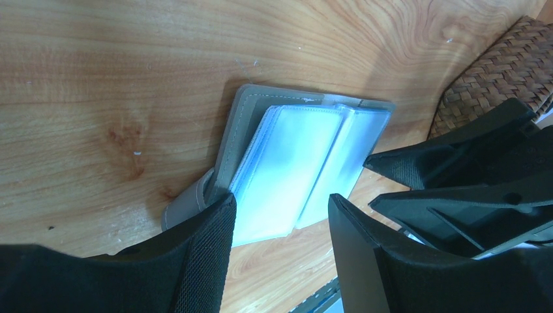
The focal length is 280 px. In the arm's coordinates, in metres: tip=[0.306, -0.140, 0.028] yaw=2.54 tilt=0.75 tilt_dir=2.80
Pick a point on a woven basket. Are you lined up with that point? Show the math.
Woven basket: at (509, 73)
Spot straight below the gripper: (266, 183)
Offset right in the image: about 0.300 m
Offset up in the image: about -0.006 m (measured in the arm's xy plane; from this camera angle, the point appears above the landing spot)
Image right, in the arm's axes = (cos(yaw), sin(yaw)) = (cos(2.54), sin(2.54)) = (-0.824, 0.566)
Image up, in the arm's axes = (-sin(yaw), cos(yaw)) = (-0.566, -0.824)
Move = offset right * image right + offset up * image up = 0.300 * (-0.824, 0.566) + (-0.006) * (-0.566, -0.824) = (-0.244, 0.175) m
New position = tip + move = (0.306, -0.140) + (-0.244, 0.175) = (0.062, 0.035) m
Length of the move = sqrt((-0.244)^2 + 0.175^2) = 0.300 m
Lined up (within 0.02 m)? 0.300 >= 0.02, so no
